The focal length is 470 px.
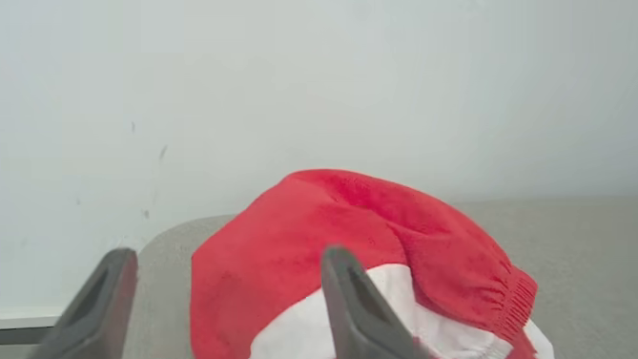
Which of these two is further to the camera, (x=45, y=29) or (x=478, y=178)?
(x=478, y=178)

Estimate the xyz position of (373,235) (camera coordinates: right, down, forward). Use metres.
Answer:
(0.028, 0.029, 0.246)

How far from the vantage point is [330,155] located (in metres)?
0.623

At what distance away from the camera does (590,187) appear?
715 mm

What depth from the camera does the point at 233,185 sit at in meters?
0.617

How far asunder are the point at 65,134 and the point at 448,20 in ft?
1.520

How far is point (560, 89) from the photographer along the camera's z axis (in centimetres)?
63.3

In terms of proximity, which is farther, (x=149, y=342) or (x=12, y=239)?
(x=12, y=239)

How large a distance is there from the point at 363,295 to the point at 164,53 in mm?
494

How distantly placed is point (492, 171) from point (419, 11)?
242 mm

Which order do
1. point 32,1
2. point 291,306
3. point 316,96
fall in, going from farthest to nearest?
1. point 316,96
2. point 32,1
3. point 291,306

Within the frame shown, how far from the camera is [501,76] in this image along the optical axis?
61.2cm

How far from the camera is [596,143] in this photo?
68.0cm

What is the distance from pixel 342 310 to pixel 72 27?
0.519 m

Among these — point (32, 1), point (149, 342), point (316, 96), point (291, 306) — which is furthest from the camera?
point (316, 96)

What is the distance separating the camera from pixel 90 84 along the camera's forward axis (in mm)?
523

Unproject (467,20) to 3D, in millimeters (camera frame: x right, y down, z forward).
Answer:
(161, -173, 574)

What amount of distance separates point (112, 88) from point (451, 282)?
450mm

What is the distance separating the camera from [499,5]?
57.2 cm

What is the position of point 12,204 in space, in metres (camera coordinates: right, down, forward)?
(-0.406, 0.029, 0.566)

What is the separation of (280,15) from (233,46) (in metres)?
0.061

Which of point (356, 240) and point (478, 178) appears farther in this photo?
point (478, 178)

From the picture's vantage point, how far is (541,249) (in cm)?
44.8
